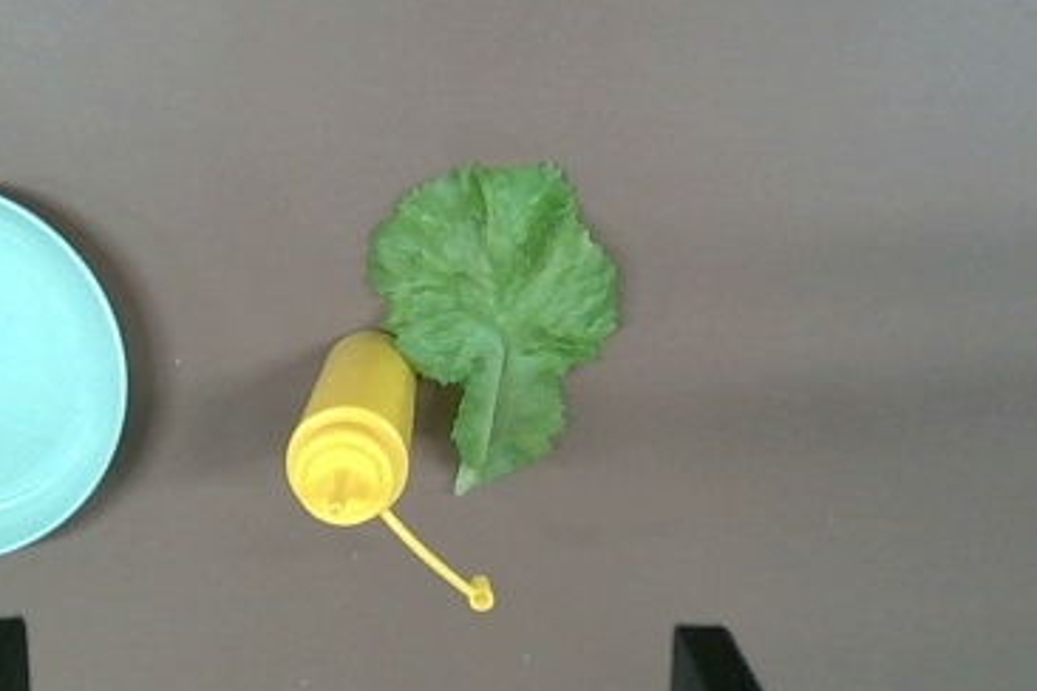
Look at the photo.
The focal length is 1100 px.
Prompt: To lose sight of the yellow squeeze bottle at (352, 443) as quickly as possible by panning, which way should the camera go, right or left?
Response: right

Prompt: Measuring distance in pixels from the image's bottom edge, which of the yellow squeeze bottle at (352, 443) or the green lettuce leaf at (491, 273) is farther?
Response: the green lettuce leaf

